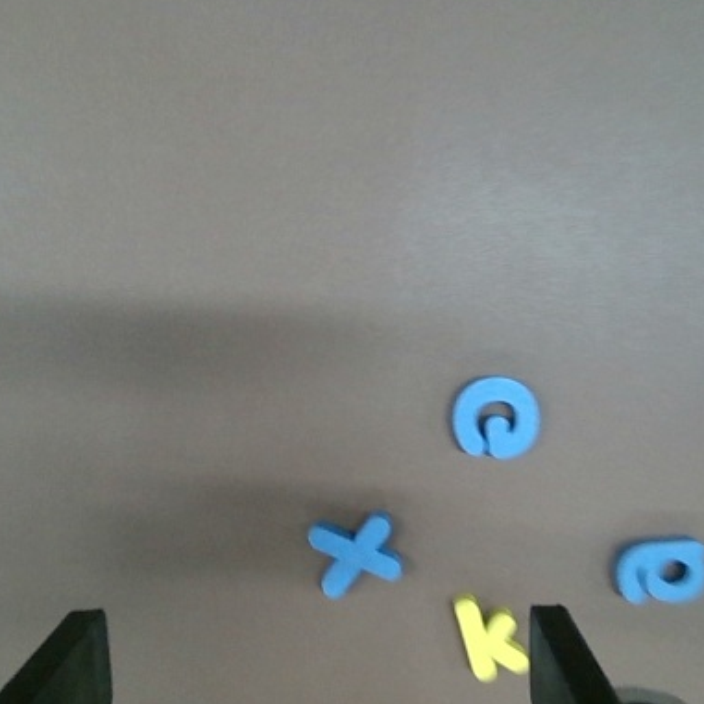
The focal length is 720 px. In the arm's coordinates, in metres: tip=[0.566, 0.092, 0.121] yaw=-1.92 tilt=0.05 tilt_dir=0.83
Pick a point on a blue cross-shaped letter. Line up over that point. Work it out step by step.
Blue cross-shaped letter: at (357, 551)
Going straight down, the gripper lands at: (349, 485)
Gap right in the image ≈ 0.004 m
Gap up in the image ≈ -0.024 m
Image right, in the arm's axes = (cos(yaw), sin(yaw)) = (cos(-1.92), sin(-1.92)) = (-0.342, -0.940)
Image up, in the arm's axes = (-sin(yaw), cos(yaw)) = (0.940, -0.342)
Move = gap right × image right + gap up × image up = 0.004 × (-0.342, -0.940) + (-0.024) × (0.940, -0.342) = (-0.024, 0.004) m
Goal = tip + move = (0.566, 0.092) + (-0.024, 0.004) = (0.542, 0.096) m
Length of the move = √((-0.024)² + 0.004²) = 0.024 m
Lined up before the move (within 0.02 m)? 0.024 ≥ 0.02, so no
